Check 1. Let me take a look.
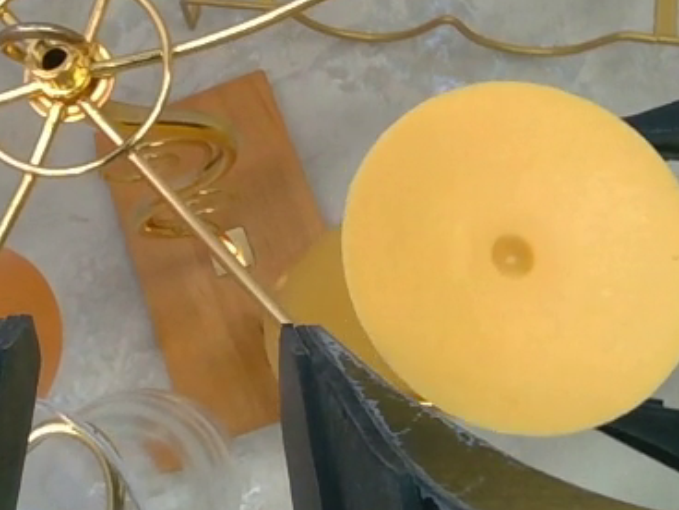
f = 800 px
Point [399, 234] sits 0.176 m from the camera.
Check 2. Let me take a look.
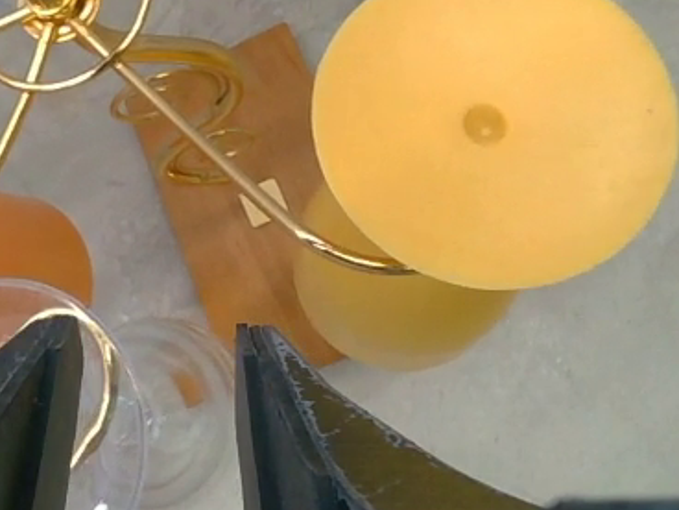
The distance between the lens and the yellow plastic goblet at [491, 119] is 0.179 m.
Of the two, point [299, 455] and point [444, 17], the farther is point [444, 17].
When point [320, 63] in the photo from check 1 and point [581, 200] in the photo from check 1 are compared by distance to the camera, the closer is point [581, 200] in the photo from check 1.
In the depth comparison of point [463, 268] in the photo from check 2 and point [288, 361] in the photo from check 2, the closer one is point [288, 361] in the photo from check 2.
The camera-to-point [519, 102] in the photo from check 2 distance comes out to 0.179 m.
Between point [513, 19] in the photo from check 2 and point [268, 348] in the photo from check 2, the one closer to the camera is point [268, 348] in the photo from check 2.
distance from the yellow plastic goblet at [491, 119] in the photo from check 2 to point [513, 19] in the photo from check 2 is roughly 0.024 m
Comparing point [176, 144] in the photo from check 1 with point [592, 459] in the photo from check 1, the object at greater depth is point [592, 459] in the photo from check 1.
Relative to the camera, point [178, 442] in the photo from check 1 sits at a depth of 0.481 m.
